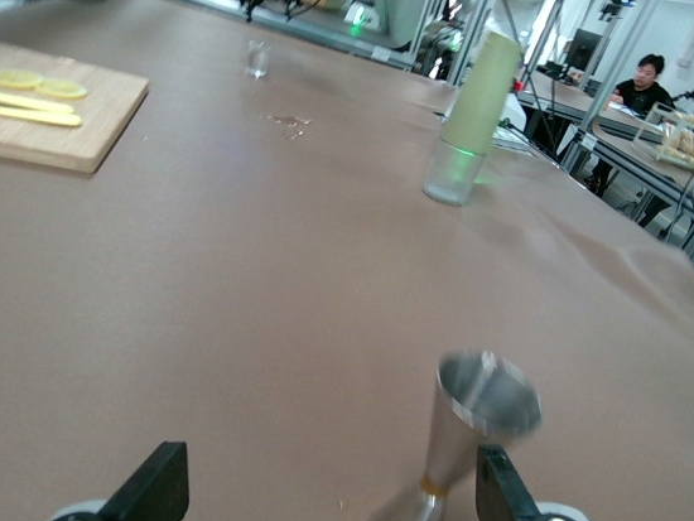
[request] How far is it, along the gripper's heading, from the fingertips to the metal jigger at (485, 400)?
[reply] 0.051 metres.
[request] Whether the metal jigger at (485, 400) is to the gripper's right. True or false?
[reply] True.
